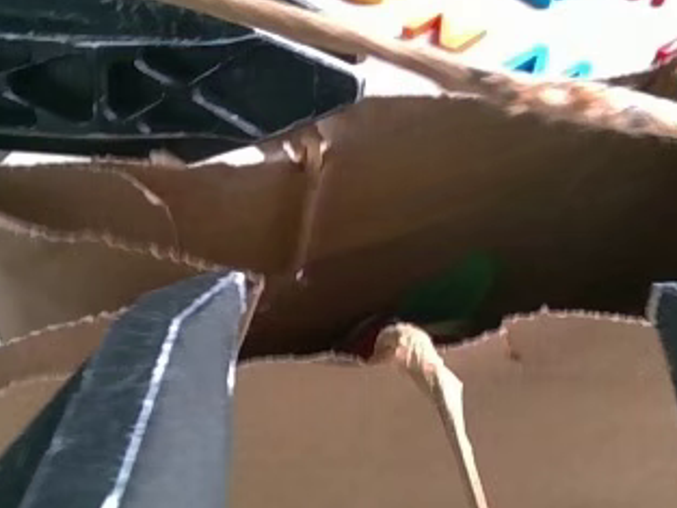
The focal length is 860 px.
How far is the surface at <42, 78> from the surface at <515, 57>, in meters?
About 0.347 meters apart.
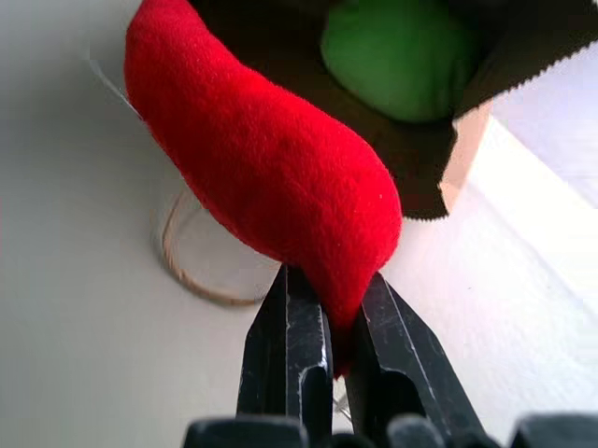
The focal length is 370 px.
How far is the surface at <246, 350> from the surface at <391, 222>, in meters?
About 0.036 meters apart.
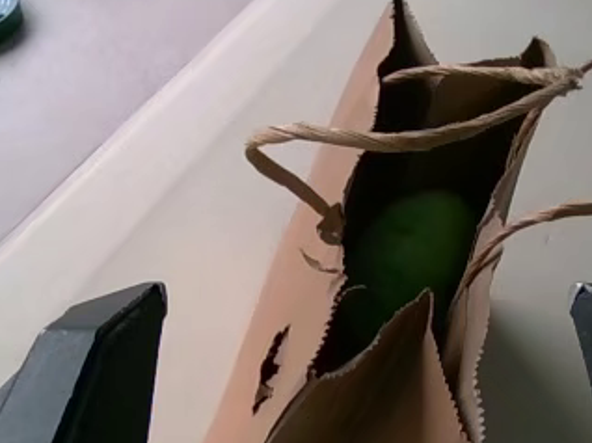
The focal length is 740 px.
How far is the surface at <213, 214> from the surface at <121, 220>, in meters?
About 0.049 meters apart.
